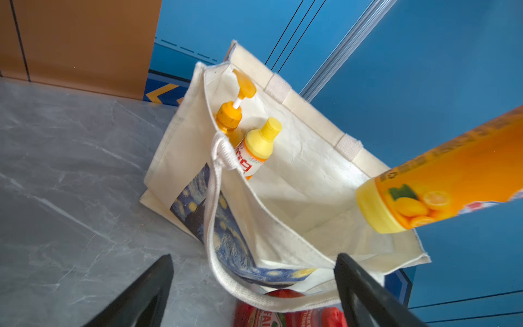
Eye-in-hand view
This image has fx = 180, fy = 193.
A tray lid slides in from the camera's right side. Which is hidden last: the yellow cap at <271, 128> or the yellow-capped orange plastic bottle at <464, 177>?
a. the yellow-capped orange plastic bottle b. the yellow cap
b.
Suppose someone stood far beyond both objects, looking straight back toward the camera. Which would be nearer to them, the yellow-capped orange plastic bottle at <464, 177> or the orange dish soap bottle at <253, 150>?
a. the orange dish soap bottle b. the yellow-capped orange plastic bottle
a.
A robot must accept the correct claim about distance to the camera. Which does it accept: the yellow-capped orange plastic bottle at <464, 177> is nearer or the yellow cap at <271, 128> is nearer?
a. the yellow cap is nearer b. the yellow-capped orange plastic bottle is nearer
b.
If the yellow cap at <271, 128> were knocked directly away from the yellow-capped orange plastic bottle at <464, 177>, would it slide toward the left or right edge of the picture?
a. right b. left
b.
